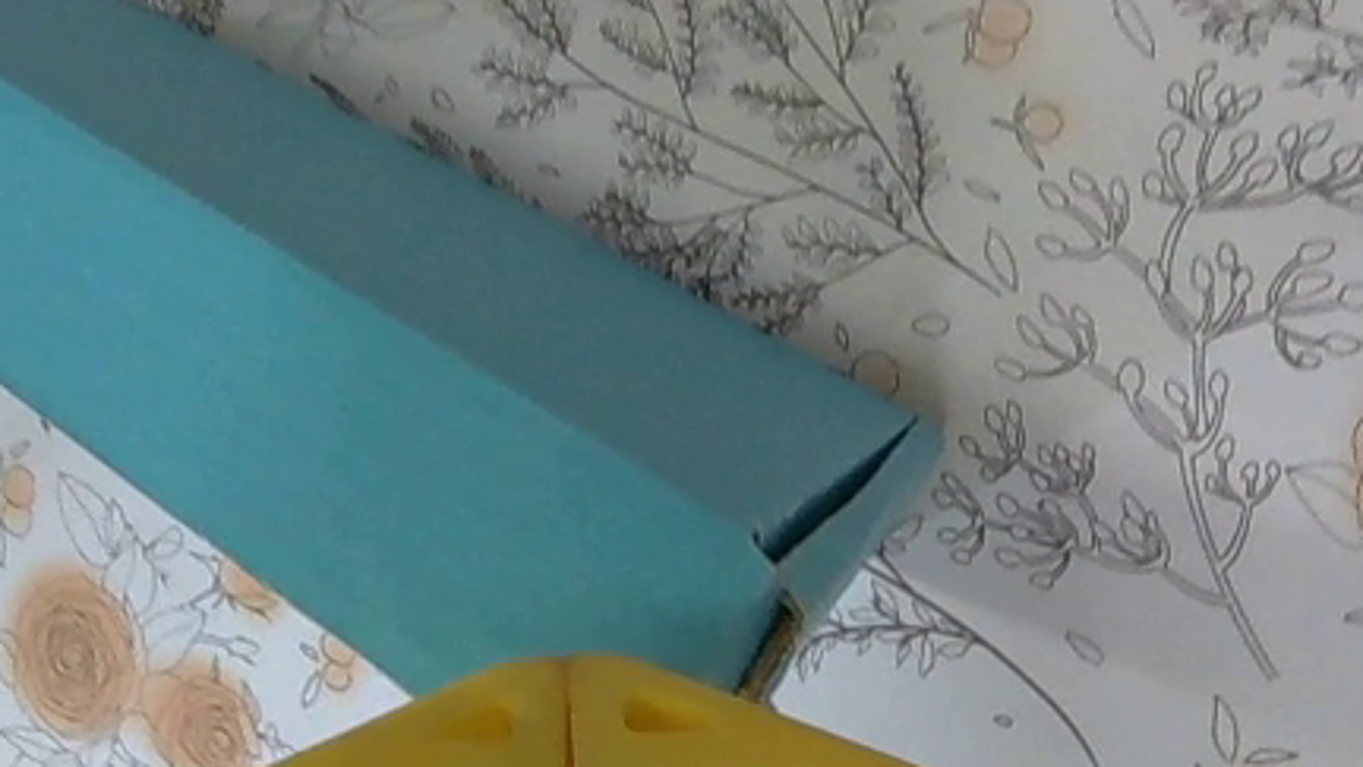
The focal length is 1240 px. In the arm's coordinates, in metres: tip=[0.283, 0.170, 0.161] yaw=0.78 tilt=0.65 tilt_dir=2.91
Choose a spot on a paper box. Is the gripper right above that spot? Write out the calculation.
Paper box: pixel (462, 427)
Where the gripper would land: (644, 660)
Error right in the picture ≈ -0.017 m
Error up in the picture ≈ 0.021 m
Picture right, in the arm's axes = (cos(yaw), sin(yaw)) = (cos(0.78), sin(0.78)) = (0.711, 0.703)
Picture up, in the arm's axes = (-sin(yaw), cos(yaw)) = (-0.703, 0.711)
Move = error right · picture right + error up · picture up = -0.017 · (0.711, 0.703) + 0.021 · (-0.703, 0.711) = (-0.027, 0.003) m
Target = tip + move = (0.283, 0.170) + (-0.027, 0.003) = (0.256, 0.173) m
Distance to move = √((-0.027)² + 0.003²) = 0.027 m
Lined up (within 0.02 m)? 0.027 ≥ 0.02, so no
